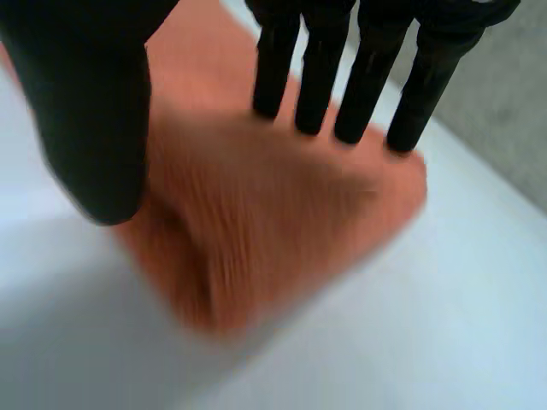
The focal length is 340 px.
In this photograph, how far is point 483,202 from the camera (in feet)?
1.267

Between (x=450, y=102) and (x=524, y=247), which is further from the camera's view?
(x=450, y=102)

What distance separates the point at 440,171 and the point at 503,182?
24.3 cm

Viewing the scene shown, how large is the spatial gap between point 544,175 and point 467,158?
0.131 metres

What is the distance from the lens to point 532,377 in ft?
0.653

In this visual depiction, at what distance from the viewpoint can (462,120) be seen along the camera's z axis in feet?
1.893

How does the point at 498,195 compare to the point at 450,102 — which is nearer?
the point at 498,195

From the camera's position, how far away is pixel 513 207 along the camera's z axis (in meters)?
0.447

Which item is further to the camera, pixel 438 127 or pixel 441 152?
pixel 438 127

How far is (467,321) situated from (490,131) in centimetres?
46.9

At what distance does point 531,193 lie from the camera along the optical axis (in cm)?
53.8

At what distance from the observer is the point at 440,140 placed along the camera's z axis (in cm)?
49.8

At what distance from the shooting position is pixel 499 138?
54.9 centimetres

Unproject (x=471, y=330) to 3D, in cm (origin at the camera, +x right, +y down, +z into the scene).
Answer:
(12.1, 7.7, 20.1)

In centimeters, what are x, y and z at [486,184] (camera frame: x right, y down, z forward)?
(29.4, -2.4, 45.4)

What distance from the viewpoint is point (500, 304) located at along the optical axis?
241 millimetres

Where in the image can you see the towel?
[282, 213]

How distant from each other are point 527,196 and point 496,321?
428 millimetres
